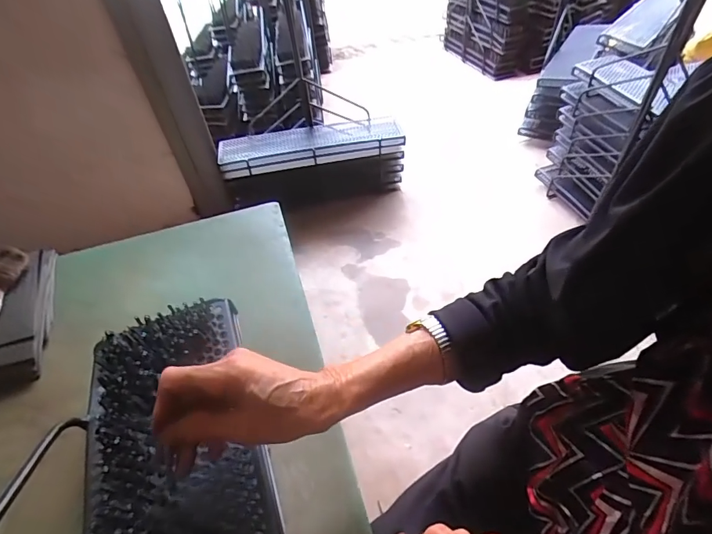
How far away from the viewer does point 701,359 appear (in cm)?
24.0

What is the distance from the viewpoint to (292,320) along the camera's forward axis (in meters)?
0.54

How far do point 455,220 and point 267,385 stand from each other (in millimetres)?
1596

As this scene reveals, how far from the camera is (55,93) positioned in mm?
1156

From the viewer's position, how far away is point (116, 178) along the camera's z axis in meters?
1.41

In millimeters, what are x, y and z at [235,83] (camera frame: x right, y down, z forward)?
(-553, -843, 1957)

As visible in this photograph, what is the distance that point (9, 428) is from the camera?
0.47m

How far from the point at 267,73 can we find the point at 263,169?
775mm

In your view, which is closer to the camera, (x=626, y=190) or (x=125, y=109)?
(x=626, y=190)

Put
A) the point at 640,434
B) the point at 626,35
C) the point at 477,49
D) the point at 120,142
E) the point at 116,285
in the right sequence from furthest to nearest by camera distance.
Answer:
the point at 477,49
the point at 626,35
the point at 120,142
the point at 116,285
the point at 640,434

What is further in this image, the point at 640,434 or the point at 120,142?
the point at 120,142

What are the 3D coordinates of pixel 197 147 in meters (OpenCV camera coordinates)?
(-0.504, -0.378, 1.346)

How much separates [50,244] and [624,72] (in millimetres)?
1898

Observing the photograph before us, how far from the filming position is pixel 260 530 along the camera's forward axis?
0.33 m

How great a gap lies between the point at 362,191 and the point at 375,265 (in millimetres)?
344

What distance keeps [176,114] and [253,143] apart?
329 millimetres

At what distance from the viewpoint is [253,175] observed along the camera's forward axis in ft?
4.69

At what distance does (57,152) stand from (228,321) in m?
1.22

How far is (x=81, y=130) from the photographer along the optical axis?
1.25 m

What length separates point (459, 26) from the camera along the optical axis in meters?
2.43

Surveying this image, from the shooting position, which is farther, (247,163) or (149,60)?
(247,163)

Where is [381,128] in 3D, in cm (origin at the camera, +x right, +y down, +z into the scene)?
(9.3, -50.2, 154.2)

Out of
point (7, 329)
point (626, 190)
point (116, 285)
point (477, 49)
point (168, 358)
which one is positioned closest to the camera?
point (626, 190)
